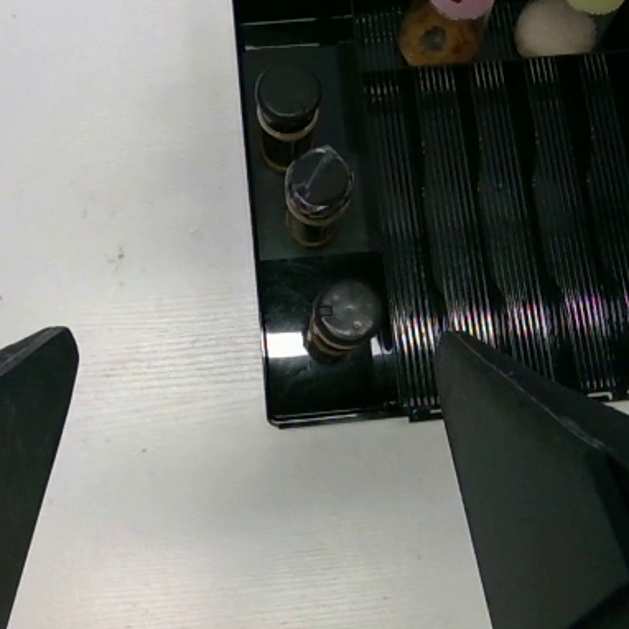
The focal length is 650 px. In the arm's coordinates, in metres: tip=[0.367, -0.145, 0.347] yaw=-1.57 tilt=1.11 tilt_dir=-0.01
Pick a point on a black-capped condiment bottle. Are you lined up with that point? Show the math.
Black-capped condiment bottle: at (288, 93)
Where the gripper would land if it went straight down: (261, 392)
Error right in the picture ≈ 0.015 m
Error up in the picture ≈ 0.180 m
Picture right, in the arm's axes = (cos(yaw), sin(yaw)) = (cos(-1.57), sin(-1.57)) = (0.001, -1.000)
Picture up, in the arm's axes = (-sin(yaw), cos(yaw)) = (1.000, 0.001)
Move = error right × picture right + error up × picture up = 0.015 × (0.001, -1.000) + 0.180 × (1.000, 0.001) = (0.180, -0.015) m
New position = tip + move = (0.367, -0.145) + (0.180, -0.015) = (0.547, -0.160) m
Length of the move = √(0.180² + (-0.015)²) = 0.181 m
Lined up (within 0.02 m)? 0.181 ≥ 0.02, so no
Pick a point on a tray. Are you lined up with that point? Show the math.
Tray: at (511, 218)
Where the gripper would land if it went straight down: (261, 392)
Error right in the picture ≈ 0.187 m
Error up in the picture ≈ 0.132 m
Picture right, in the arm's axes = (cos(yaw), sin(yaw)) = (cos(-1.57), sin(-1.57)) = (0.001, -1.000)
Picture up, in the arm's axes = (-sin(yaw), cos(yaw)) = (1.000, 0.001)
Move = error right × picture right + error up × picture up = 0.187 × (0.001, -1.000) + 0.132 × (1.000, 0.001) = (0.132, -0.187) m
New position = tip + move = (0.367, -0.145) + (0.132, -0.187) = (0.499, -0.332) m
Length of the move = √(0.132² + (-0.187)²) = 0.229 m
Lined up (within 0.02 m)? 0.229 ≥ 0.02, so no
